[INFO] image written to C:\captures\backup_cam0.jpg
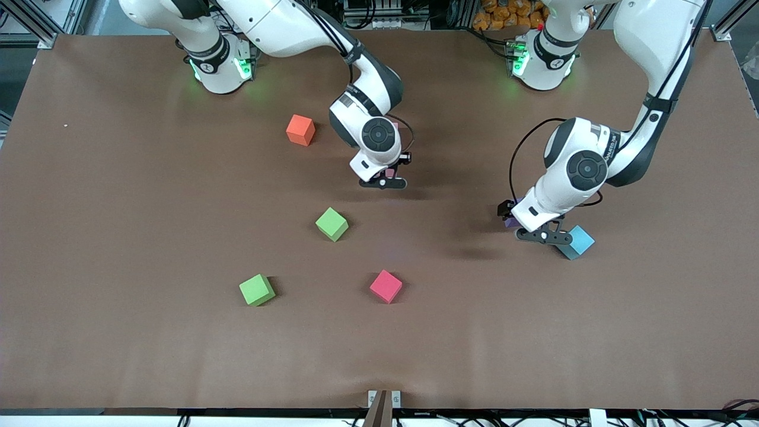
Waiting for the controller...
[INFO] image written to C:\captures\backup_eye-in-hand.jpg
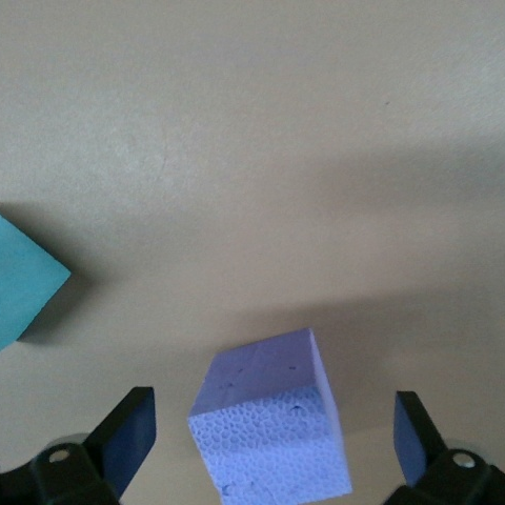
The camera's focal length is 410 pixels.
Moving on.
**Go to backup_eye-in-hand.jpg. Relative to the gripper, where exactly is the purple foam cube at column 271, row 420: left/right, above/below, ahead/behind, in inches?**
0.1 inches left; 0.5 inches down; 0.7 inches forward.

